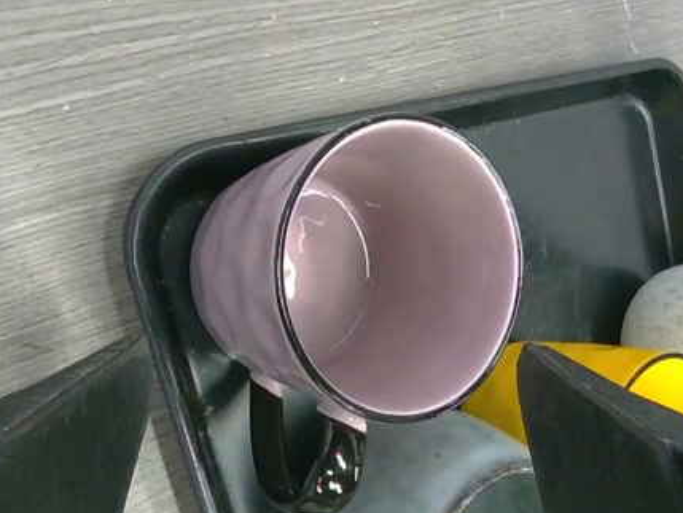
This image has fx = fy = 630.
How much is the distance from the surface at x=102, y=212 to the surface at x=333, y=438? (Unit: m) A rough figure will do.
0.11
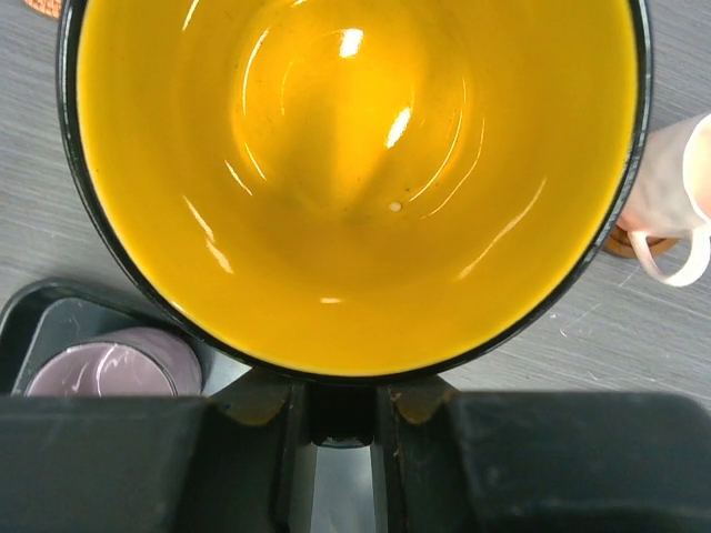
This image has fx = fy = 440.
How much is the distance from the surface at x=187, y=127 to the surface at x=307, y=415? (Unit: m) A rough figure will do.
0.07
